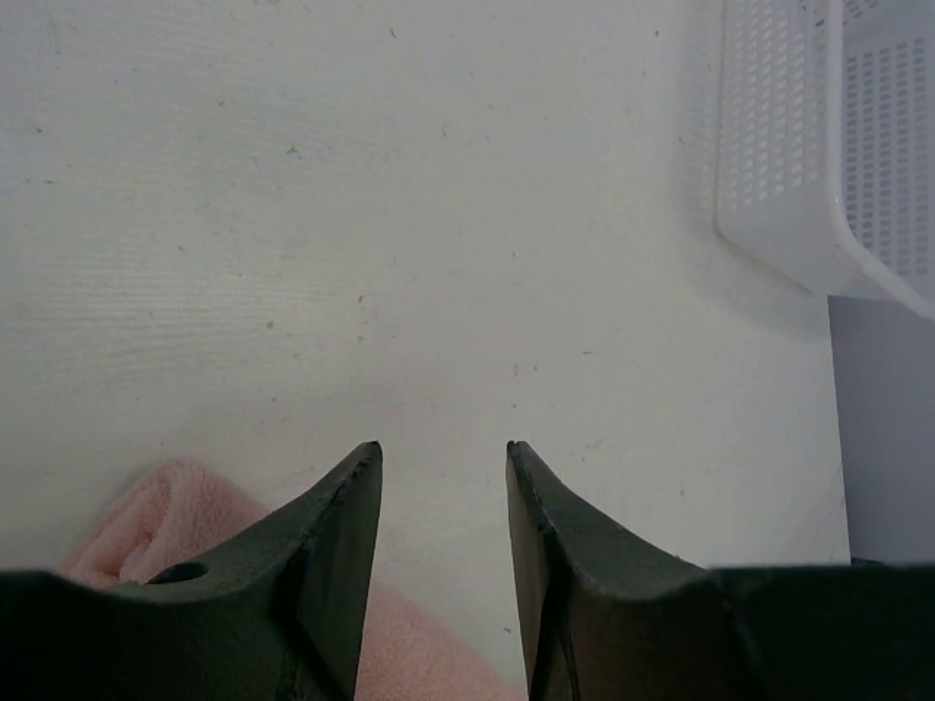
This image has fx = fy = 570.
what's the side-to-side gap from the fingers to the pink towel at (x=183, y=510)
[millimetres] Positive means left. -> 97
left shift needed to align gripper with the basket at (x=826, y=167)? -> Nope
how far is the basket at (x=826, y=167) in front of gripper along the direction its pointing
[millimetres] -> 259
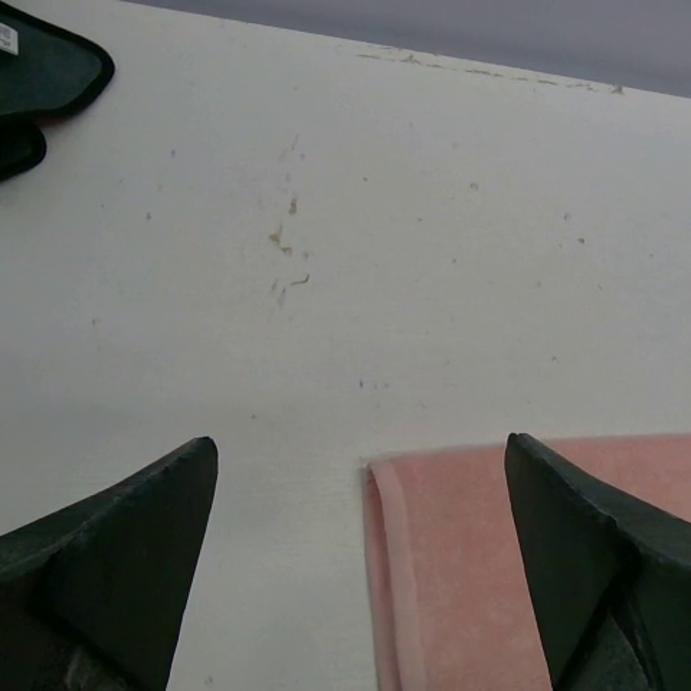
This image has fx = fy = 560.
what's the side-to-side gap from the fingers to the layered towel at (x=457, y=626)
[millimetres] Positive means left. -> -48
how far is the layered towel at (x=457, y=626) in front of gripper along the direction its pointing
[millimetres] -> 23
